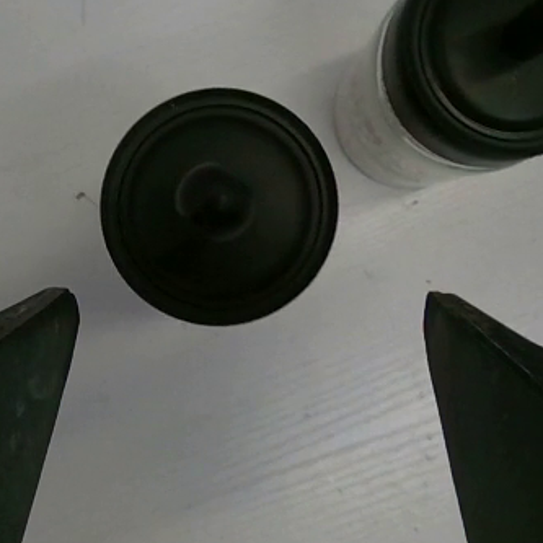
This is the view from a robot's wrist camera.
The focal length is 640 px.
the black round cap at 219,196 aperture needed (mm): 61
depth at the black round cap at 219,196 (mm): 128
